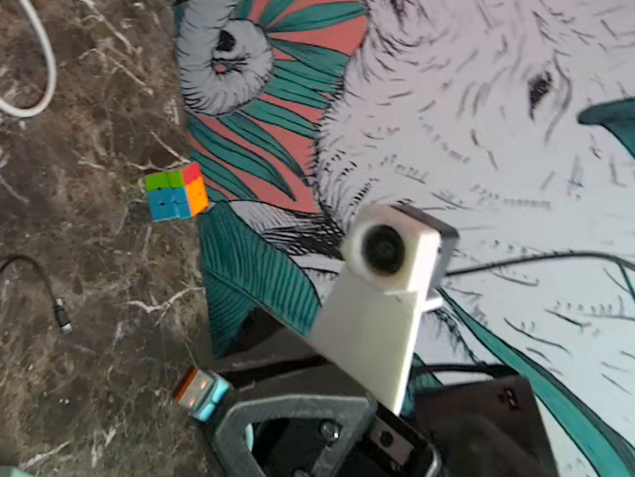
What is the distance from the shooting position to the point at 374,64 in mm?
821

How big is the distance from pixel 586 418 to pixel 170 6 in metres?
0.750

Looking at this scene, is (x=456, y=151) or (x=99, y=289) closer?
(x=99, y=289)

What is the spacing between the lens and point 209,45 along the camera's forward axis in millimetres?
892

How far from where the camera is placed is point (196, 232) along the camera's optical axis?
77.5 centimetres

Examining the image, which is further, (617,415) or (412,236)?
(617,415)

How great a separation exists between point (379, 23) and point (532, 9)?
196 millimetres

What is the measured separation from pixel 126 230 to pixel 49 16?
239 mm

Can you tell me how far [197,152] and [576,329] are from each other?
0.558 meters

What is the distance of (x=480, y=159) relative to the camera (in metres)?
0.777

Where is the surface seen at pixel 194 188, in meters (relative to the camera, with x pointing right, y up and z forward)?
(-0.156, 0.058, 0.658)

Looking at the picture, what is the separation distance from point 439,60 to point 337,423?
659 mm

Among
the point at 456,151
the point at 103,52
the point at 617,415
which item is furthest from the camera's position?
the point at 456,151

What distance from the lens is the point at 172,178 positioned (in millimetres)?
637

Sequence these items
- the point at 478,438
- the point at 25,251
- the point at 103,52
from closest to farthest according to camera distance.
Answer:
the point at 478,438, the point at 25,251, the point at 103,52

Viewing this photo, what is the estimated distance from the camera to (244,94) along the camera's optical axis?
871 mm

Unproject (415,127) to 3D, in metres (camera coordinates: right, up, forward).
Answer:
(0.129, 0.152, 0.801)

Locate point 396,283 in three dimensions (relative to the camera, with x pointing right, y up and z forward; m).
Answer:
(0.031, -0.016, 0.257)

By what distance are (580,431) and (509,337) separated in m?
0.109

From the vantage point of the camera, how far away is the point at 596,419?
29.00 inches

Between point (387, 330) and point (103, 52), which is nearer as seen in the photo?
point (387, 330)

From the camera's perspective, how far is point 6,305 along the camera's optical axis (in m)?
0.402

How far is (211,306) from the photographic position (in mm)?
863
